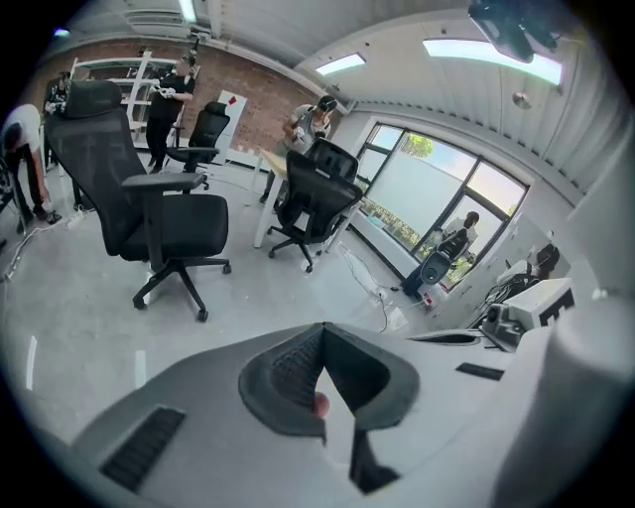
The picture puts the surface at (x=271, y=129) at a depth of 2.96 m.
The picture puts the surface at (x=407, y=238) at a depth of 2.63 m.
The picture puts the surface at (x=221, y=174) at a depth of 2.31 m.
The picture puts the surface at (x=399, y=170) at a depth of 2.73 m.
